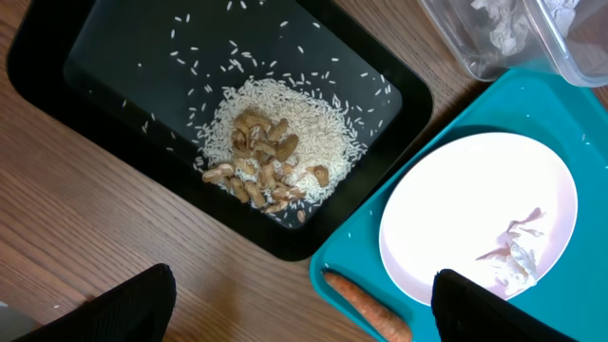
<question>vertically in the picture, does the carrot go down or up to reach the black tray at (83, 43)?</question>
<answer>up</answer>
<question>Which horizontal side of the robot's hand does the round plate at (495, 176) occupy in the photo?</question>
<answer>right</answer>
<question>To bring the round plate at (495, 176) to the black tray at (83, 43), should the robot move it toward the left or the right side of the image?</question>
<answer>left</answer>
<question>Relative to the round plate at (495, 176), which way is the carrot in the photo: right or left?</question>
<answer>left</answer>
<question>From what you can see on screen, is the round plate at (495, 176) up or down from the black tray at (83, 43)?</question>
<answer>down</answer>
